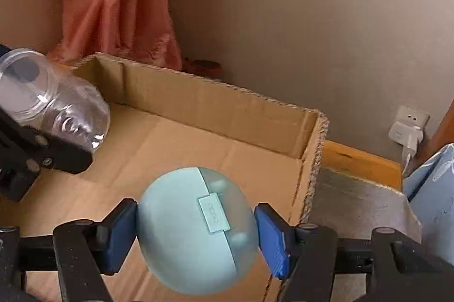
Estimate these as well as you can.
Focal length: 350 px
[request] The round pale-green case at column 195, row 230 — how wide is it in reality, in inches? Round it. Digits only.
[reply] 2
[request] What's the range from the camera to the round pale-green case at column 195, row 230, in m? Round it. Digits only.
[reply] 0.12
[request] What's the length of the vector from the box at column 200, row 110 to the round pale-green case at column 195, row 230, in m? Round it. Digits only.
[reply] 0.25
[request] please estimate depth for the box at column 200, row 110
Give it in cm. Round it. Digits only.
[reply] 36
